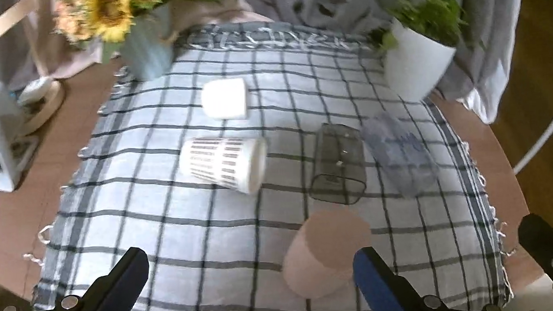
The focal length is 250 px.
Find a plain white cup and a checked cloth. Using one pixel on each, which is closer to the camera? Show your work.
Plain white cup: pixel (225, 99), depth ≈ 35.6 cm
Checked cloth: pixel (213, 228), depth ≈ 30.1 cm
Comparison: 30.1 < 35.6
Closer to the camera: checked cloth
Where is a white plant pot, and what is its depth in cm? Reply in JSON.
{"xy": [415, 64], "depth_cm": 36.6}
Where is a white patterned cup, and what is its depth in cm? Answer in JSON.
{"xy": [225, 164], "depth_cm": 28.4}
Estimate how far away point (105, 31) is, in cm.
30.3
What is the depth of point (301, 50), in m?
0.523
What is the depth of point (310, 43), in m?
0.524
